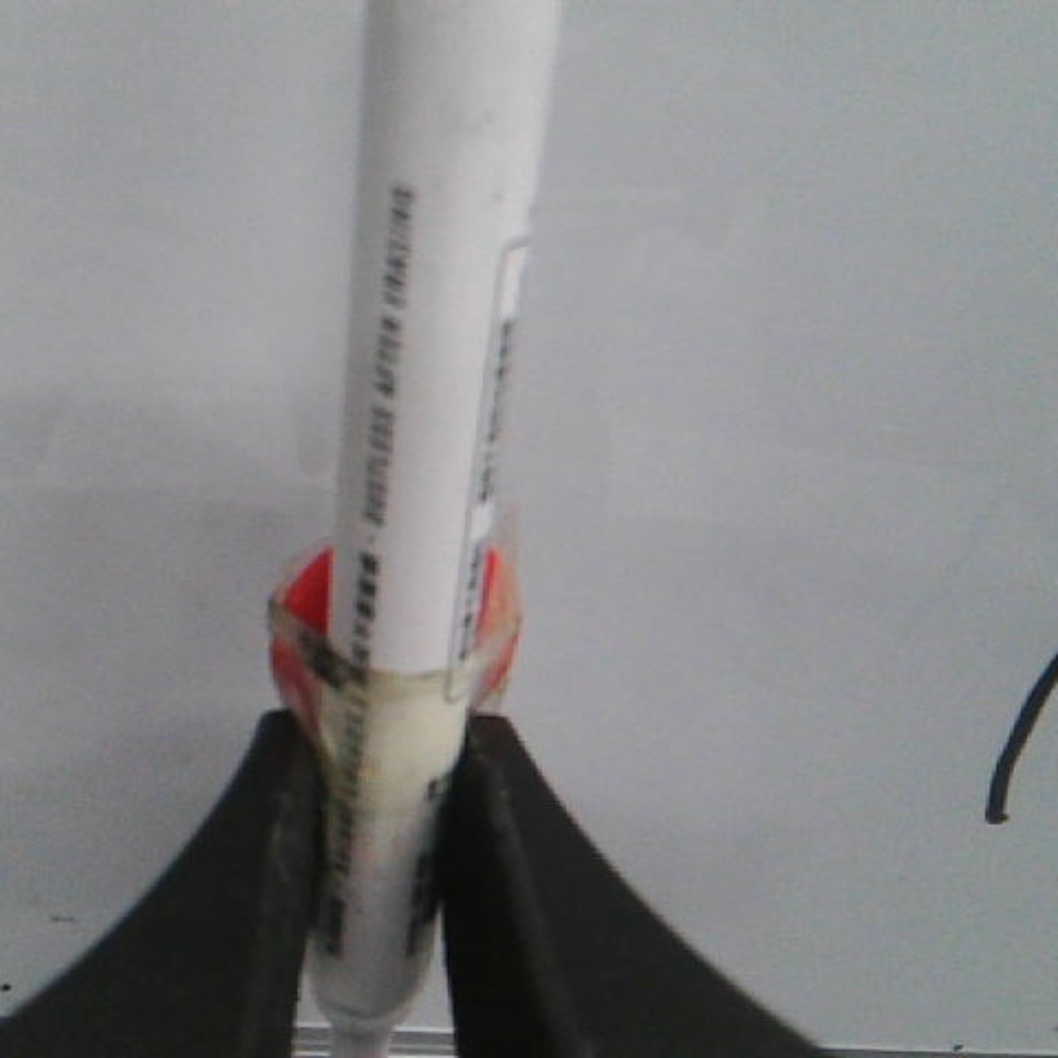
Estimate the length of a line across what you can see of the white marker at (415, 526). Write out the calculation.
Real span: about 1.4 cm
Opposite edges: (337, 521), (491, 532)
Span in the image = sqrt((491 - 337)^2 + (532 - 521)^2) = 154 px
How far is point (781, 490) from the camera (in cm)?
15.1
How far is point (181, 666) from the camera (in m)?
0.165
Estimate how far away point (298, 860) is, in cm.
8.5
